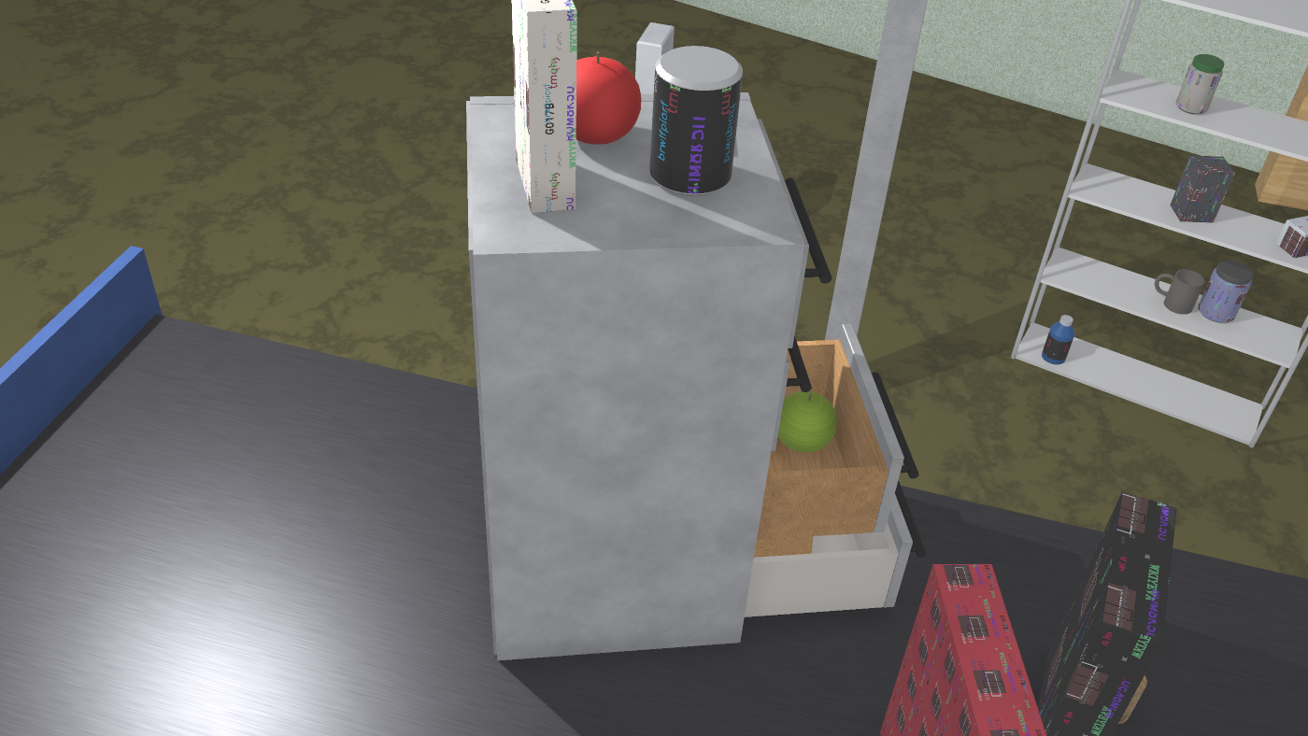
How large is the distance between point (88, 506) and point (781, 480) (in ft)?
2.841

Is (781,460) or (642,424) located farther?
(781,460)

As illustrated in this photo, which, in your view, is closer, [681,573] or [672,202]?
[672,202]

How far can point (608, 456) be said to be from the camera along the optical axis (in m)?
1.151

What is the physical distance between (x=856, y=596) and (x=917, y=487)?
4.664 feet

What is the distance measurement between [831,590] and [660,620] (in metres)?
0.203

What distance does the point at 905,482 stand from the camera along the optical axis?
2.770 m

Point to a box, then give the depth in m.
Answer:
(546,101), 0.960 m

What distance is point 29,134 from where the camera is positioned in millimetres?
3700

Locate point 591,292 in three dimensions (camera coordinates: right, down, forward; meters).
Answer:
(-0.053, -0.064, 1.018)

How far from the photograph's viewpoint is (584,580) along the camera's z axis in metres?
1.270

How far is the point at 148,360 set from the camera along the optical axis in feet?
5.541

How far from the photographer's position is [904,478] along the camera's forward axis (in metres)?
2.779

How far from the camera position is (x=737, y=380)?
1107mm

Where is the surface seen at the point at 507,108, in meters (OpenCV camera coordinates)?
(-0.141, -0.250, 1.159)

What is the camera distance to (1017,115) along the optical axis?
410.9 centimetres

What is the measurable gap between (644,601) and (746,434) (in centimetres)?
26.2

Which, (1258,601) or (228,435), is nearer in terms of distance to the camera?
(1258,601)
